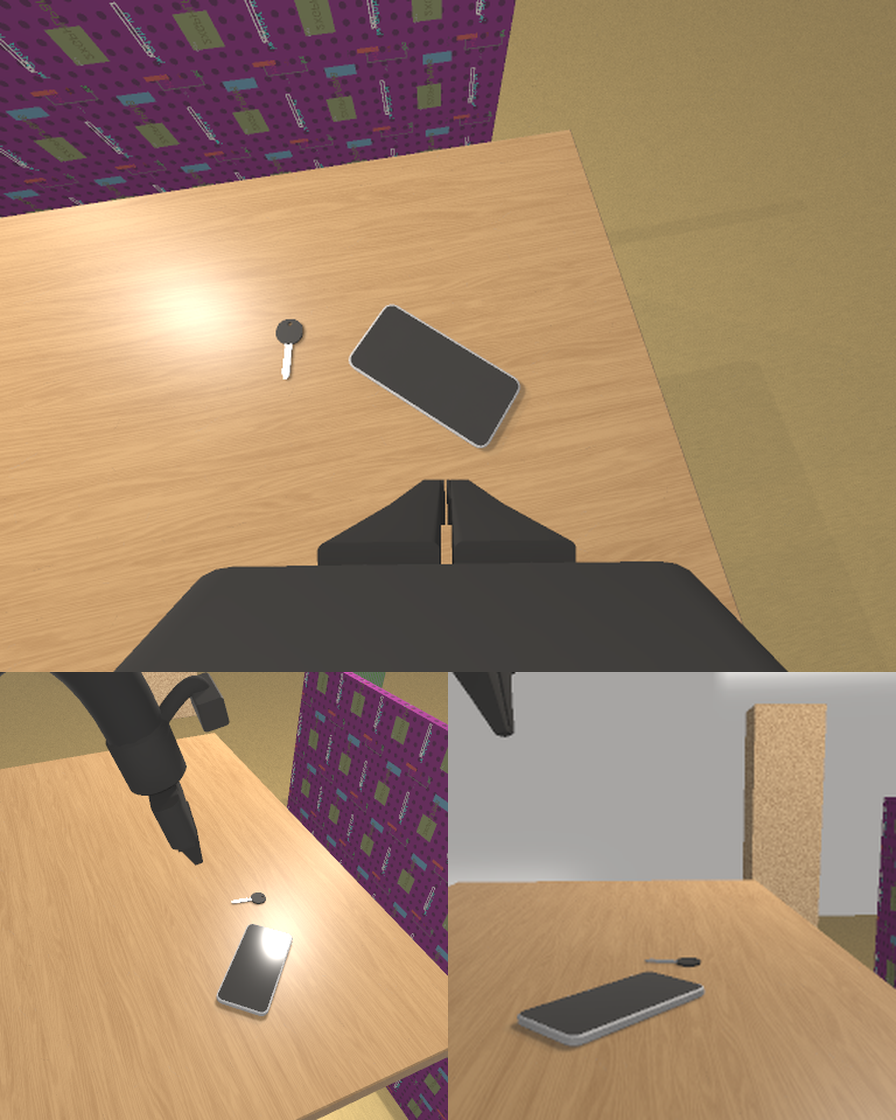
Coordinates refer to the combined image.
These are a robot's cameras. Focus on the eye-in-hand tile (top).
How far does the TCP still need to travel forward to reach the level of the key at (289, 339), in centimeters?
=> 23.8 cm ahead.
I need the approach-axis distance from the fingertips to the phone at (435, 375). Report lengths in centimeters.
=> 22.3 cm forward.
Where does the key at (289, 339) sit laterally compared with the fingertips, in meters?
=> Best guess: 0.146 m to the left.
